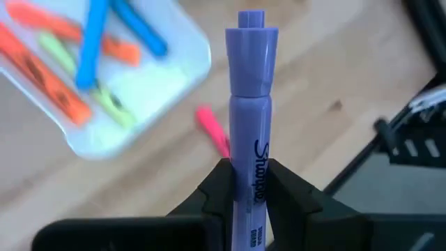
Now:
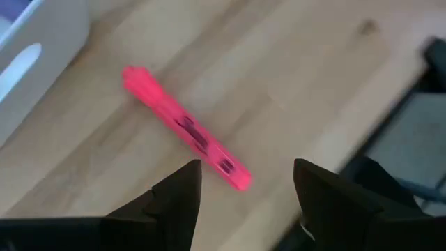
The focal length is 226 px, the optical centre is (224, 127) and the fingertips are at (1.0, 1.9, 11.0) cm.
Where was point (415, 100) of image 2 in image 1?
[372, 157]
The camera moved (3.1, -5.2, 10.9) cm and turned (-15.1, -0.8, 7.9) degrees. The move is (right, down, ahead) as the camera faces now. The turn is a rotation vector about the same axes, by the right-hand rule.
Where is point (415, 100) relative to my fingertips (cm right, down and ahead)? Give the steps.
In image 1: (372, 157)
Lens distortion: small
With the camera's turn undone = (372, 157) rotated by (15.1, 0.8, -7.9) degrees = (377, 76)
Parallax in x = 377 - 415 = -38 px
Pixels from centre = 377 - 224 = 153 px
Depth = (focal length · move right - pixels from centre · move ahead) / parallax = (226 · 3.1 - 153 · 10.9) / (-38) = (700.6 - 1667.7) / (-38) = -967.1 / (-38) = 25.4 cm
Right of the camera ≈ 21.7 cm
Down from the camera ≈ -3.2 cm
Offset = (right, down, depth) - fingertips = (21.7, -3.2, 25.4) - (1.0, 1.9, 11.0) = (20.7, -5.1, 14.4) cm
If I closed now, would that point be between the fingertips? no
